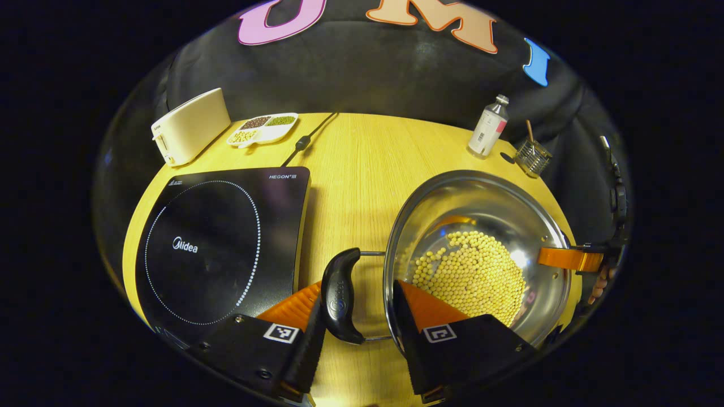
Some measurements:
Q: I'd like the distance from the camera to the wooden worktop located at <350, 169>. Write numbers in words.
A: Twenty-eight centimetres
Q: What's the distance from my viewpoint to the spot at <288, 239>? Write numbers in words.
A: Fourteen centimetres
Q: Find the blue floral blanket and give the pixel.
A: No blue floral blanket in this image
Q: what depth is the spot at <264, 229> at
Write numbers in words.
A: Fifteen centimetres
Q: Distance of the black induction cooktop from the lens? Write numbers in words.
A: Thirteen centimetres
